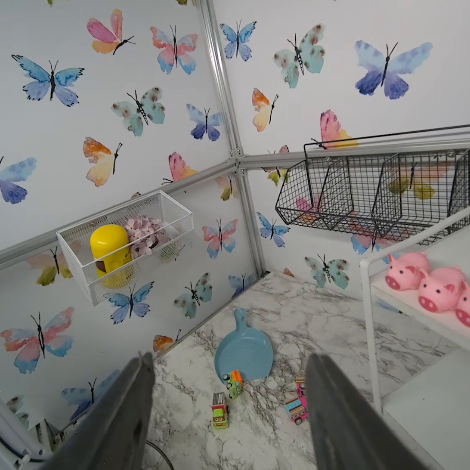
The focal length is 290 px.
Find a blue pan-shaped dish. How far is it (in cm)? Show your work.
Location: (243, 350)
Edge pixels: (244, 309), (244, 380)
Size in the image = 380 - 309 = 71 px
Actual size ~ 18.8 cm
Distance from the camera = focal length * actual size / size in the image = 290 * 18.8 / 71 = 76.8 cm
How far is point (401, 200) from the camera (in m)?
0.63
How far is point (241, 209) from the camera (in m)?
1.02
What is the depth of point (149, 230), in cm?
61.9
